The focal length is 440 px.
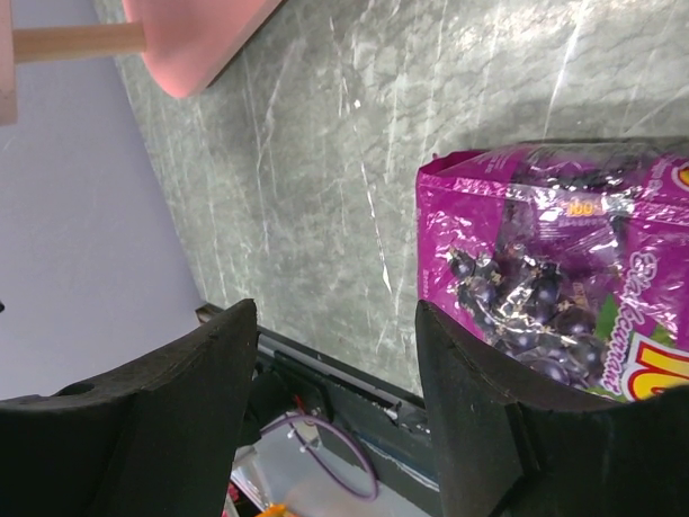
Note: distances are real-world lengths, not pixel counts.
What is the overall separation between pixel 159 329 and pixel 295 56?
23.20 inches

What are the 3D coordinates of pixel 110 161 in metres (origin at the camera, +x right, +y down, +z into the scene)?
(-0.373, -0.155, 0.706)

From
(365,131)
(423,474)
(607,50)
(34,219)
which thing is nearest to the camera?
(607,50)

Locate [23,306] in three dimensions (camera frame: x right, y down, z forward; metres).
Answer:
(-0.475, 0.071, 0.654)

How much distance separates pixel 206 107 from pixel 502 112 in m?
0.365

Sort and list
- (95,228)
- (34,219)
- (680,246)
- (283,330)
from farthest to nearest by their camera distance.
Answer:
(95,228)
(34,219)
(283,330)
(680,246)

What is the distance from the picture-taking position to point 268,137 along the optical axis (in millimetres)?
423

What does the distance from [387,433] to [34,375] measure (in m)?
0.557

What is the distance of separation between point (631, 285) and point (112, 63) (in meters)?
0.776

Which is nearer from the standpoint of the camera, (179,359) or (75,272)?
(179,359)

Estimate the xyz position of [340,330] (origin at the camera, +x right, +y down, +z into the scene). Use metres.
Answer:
(-0.004, 0.075, 0.460)

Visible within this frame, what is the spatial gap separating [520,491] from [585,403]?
0.016m

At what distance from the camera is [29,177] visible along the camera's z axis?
25.33 inches

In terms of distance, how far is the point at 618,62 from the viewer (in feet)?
0.620

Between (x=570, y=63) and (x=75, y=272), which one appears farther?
(x=75, y=272)

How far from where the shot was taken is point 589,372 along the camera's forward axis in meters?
0.175

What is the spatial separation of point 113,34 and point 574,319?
19.80 inches

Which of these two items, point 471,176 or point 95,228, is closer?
point 471,176

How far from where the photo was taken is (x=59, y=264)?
0.676 metres

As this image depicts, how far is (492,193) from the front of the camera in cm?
19.3

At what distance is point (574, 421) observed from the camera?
4.3 centimetres

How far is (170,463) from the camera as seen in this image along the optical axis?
3.12 inches

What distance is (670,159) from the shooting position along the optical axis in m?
0.159
